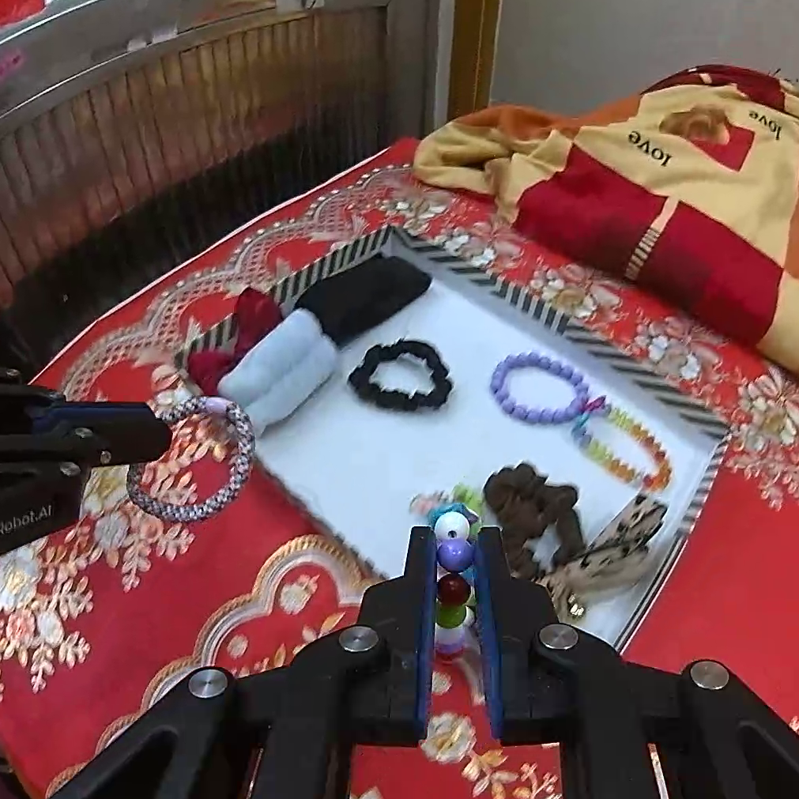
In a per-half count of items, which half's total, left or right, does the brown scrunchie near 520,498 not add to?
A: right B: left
B: left
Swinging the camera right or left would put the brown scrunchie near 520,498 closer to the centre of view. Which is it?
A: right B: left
A: right
